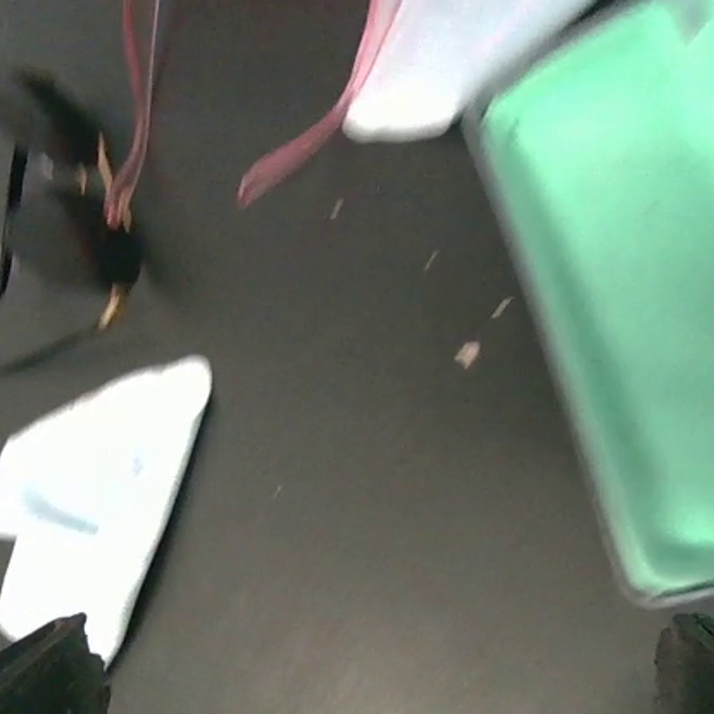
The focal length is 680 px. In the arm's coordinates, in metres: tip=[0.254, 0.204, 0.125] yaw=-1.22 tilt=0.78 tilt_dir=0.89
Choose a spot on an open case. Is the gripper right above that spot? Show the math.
Open case: pixel (697, 311)
Going straight down, the gripper lands at: (561, 598)
Error right in the picture ~ 0.043 m
Error up in the picture ~ 0.079 m
Picture right, in the arm's axes = (cos(yaw), sin(yaw)) = (cos(-1.22), sin(-1.22)) = (0.344, -0.939)
Picture up, in the arm's axes = (-sin(yaw), cos(yaw)) = (0.939, 0.344)
Move = error right * picture right + error up * picture up = 0.043 * (0.344, -0.939) + 0.079 * (0.939, 0.344) = (0.089, -0.013) m
New position = tip + move = (0.254, 0.204) + (0.089, -0.013) = (0.343, 0.191) m
Length of the move = sqrt(0.089**2 + (-0.013)**2) = 0.090 m
Lined up (within 0.02 m)? 0.090 >= 0.02, so no
